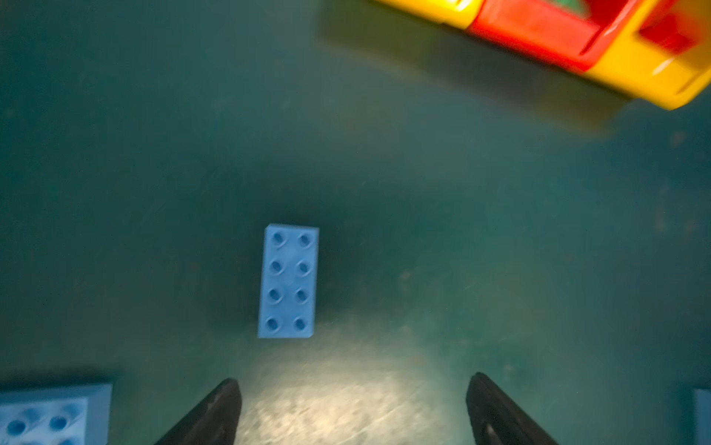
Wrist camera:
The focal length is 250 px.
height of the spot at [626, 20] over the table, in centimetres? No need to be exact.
5 cm
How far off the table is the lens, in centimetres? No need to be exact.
18 cm
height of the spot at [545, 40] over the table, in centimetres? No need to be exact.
4 cm
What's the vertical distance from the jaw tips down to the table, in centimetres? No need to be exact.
8 cm
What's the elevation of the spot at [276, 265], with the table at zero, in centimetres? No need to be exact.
2 cm
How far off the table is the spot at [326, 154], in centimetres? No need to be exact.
0 cm
